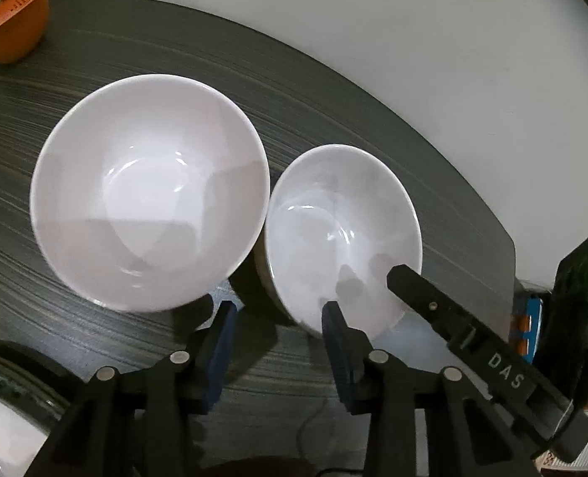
the surface at (365, 348) depth value - 8 cm
depth difference (the surface at (396, 83) farther than the surface at (236, 389)) - 9 cm
the surface at (180, 437)/the surface at (400, 317) farther from lens - the surface at (400, 317)
d(the surface at (365, 348), the surface at (465, 275)) - 30 cm
extra camera distance the surface at (465, 275) compared to the surface at (96, 326) - 18 cm
real distance the surface at (396, 83) to the surface at (400, 317) - 24 cm
line length the surface at (96, 326) to the surface at (180, 437) - 12 cm
